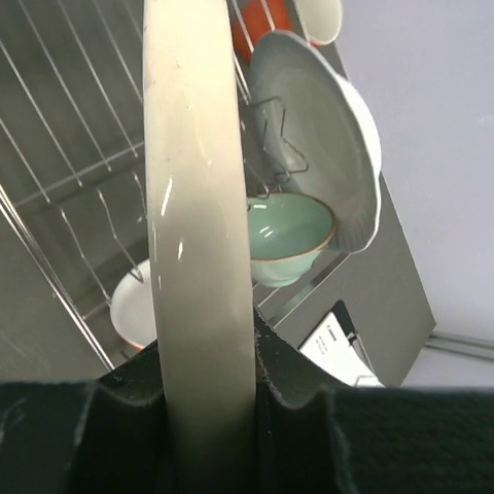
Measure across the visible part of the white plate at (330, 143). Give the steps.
Physical size ≈ 18.5 cm
Edge pixels: (274, 30), (368, 245)
Size in the image = √((368 − 274)² + (245 − 30)²) = 235 px
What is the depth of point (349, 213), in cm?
36.1
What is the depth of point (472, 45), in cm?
47.4
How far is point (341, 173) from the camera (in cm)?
36.1
